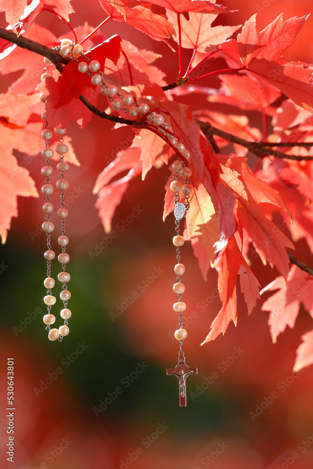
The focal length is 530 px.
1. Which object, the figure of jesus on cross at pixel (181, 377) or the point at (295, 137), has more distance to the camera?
The point at (295, 137), by depth.
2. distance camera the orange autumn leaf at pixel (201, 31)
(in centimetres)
Close to 41.9 cm.
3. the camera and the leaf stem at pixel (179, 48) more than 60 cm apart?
no
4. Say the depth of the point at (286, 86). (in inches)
14.9 in, roughly.
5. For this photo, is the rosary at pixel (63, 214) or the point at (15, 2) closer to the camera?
Pretty sure it's the point at (15, 2).
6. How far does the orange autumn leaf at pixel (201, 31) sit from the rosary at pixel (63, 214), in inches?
About 7.2 in, straight-line.
